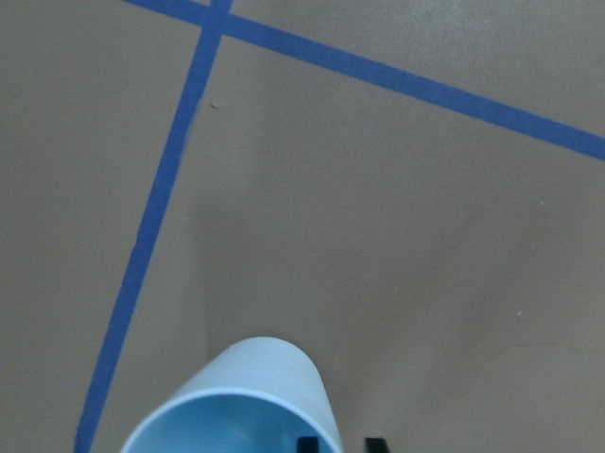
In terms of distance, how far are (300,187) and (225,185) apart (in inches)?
1.41

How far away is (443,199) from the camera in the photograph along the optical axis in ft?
0.68

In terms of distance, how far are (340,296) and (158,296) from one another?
0.294ft

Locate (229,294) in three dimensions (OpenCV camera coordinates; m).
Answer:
(-0.036, 0.034, 0.213)

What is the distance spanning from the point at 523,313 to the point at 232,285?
0.14 metres

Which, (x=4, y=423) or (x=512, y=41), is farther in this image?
(x=4, y=423)

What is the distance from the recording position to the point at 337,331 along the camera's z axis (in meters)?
0.21

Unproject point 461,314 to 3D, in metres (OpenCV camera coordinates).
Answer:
(0.076, 0.043, 0.209)

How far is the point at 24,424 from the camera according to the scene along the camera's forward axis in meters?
0.22

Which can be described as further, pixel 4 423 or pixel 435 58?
pixel 4 423

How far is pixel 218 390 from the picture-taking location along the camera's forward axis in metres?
0.13

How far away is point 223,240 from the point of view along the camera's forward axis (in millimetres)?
211

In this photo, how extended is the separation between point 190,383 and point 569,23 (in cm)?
22.3

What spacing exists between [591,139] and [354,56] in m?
0.12

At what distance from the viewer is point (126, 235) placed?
0.698ft

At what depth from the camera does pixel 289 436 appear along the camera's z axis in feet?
0.69

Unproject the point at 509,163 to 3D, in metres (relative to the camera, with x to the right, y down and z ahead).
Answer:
(0.097, -0.029, 0.203)

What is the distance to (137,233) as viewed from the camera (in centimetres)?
21.2

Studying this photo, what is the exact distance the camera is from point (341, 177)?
0.21 meters

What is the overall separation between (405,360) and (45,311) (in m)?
0.18
